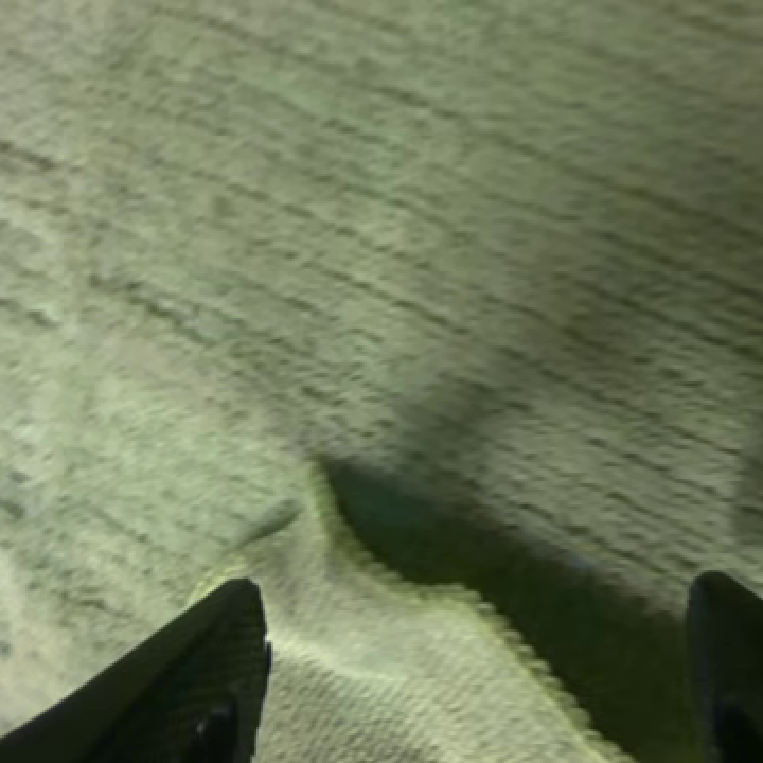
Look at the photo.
Moving straight along its axis, the tool tip reaches the level of the cloth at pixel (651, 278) after 2.7 centimeters.
Centering the claw on the cloth means moving it 2.8 centimeters to the right and 4.2 centimeters up.
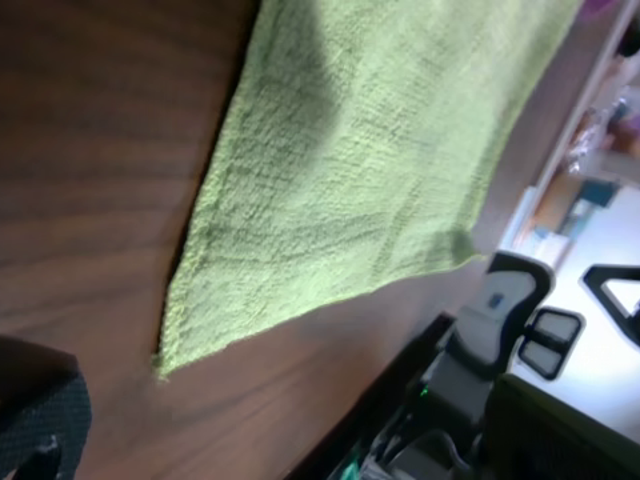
Moving straight along its axis, the tool tip reaches the level of the cloth at pixel (387, 84) after 9.2 centimeters.
Centering the claw on the cloth at pixel (387, 84) means moving it 3.8 centimeters to the right and 5.4 centimeters up.
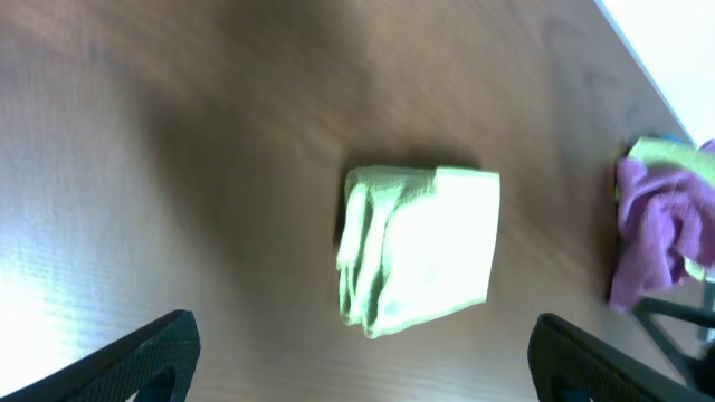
Moving straight along its axis, the tool tip reaches the level of the cloth at pixel (418, 240) after 14.8 centimeters.
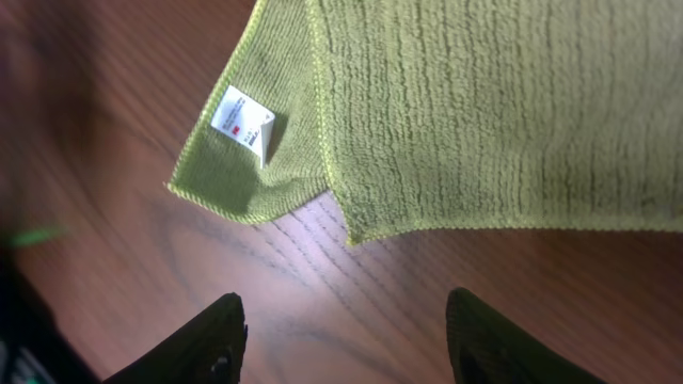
Moving straight along its axis, the tool tip reaches the level of the cloth at pixel (477, 113) after 6.1 centimeters.
